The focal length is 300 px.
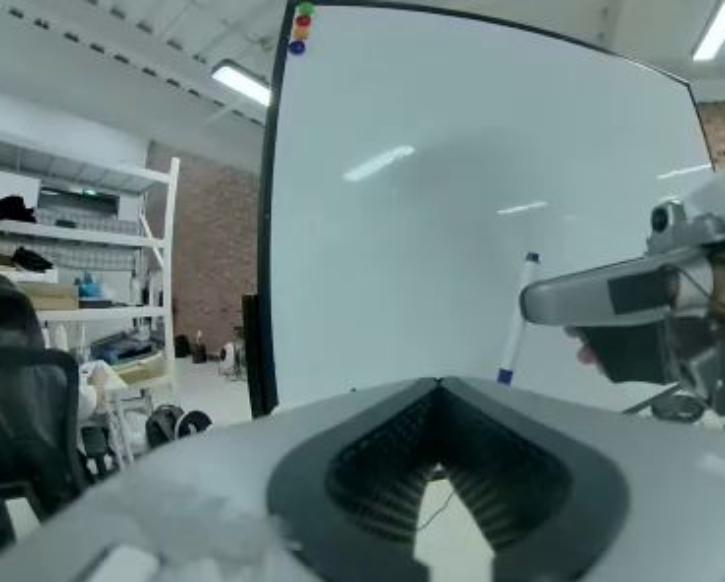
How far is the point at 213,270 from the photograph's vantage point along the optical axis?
4185 mm

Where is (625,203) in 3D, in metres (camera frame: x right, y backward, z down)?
(0.544, -0.450, -0.161)

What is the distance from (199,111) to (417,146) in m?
2.840

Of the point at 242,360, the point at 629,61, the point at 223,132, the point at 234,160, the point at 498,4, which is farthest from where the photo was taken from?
the point at 242,360

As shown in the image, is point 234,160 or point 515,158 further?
point 234,160

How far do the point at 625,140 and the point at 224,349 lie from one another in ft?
13.573

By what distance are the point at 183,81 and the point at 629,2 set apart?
10.574 feet

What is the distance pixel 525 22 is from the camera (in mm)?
1310

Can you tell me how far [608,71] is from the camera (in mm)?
426

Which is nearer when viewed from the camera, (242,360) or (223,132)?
(223,132)

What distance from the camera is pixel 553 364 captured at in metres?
0.461

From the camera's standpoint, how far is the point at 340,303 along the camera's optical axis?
45.1 centimetres

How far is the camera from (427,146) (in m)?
0.439

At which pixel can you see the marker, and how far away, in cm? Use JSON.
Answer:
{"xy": [517, 331], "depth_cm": 18.1}

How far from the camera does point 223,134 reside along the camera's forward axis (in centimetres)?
258.1

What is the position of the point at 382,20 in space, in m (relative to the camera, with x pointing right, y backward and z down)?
(0.014, -0.420, -0.505)

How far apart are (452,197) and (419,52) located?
11.48 inches

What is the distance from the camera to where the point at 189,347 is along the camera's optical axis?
4437 millimetres
